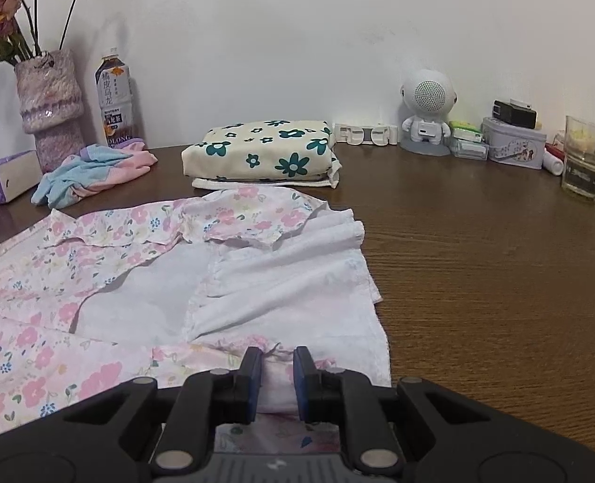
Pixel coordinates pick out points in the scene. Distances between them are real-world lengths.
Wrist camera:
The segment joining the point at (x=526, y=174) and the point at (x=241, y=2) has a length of 53 centimetres.
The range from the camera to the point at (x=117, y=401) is 7 centimetres.
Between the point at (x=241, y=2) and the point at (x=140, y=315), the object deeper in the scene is the point at (x=241, y=2).
